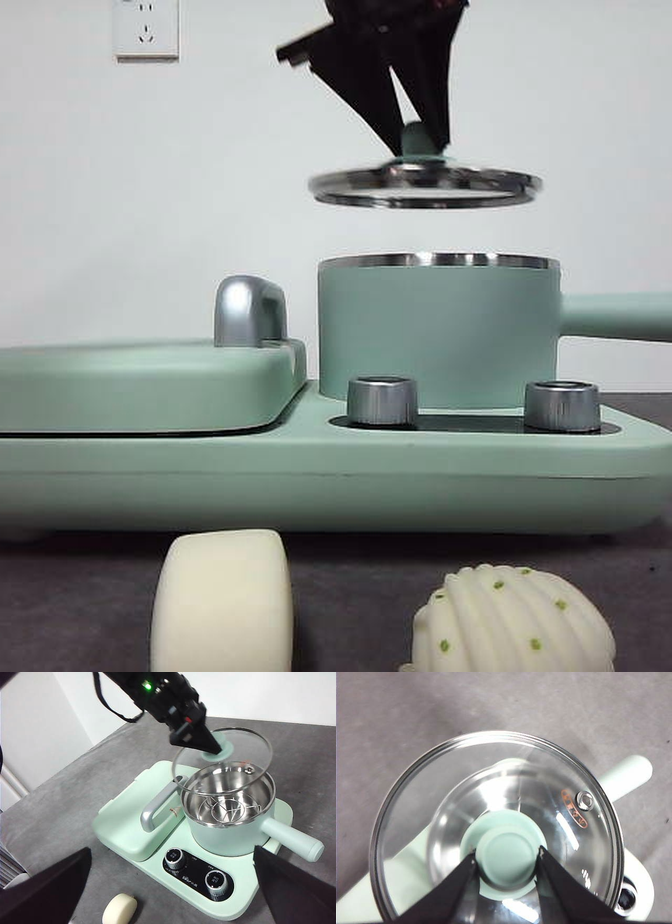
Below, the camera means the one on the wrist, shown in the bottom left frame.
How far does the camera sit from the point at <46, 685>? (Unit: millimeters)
1312
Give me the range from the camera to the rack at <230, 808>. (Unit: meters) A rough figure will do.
0.39
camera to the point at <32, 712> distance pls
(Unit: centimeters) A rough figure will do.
130
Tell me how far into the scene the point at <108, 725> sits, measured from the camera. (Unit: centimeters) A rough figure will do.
135
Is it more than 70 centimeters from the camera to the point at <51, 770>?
yes
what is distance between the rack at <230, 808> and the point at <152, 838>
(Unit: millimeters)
154
